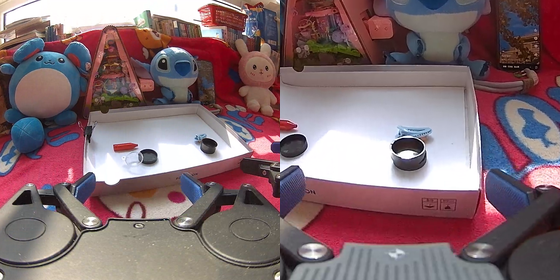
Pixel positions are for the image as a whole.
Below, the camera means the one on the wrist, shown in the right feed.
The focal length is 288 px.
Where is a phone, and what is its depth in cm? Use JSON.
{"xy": [518, 24], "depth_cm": 43.7}
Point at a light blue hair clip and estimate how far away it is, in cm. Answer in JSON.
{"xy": [415, 131], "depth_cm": 30.6}
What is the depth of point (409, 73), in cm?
40.2
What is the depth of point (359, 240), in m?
0.20
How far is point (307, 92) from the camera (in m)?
0.42
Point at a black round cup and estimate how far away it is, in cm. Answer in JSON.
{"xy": [408, 152], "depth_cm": 27.7}
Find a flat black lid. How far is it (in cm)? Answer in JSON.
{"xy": [292, 145], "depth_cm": 29.7}
